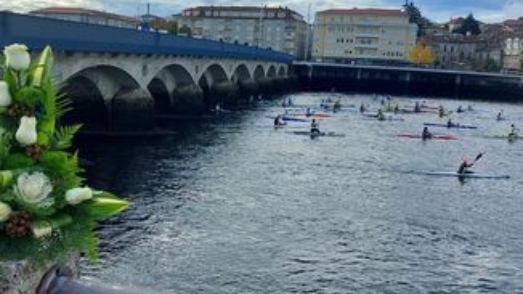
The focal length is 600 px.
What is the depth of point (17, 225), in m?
2.65
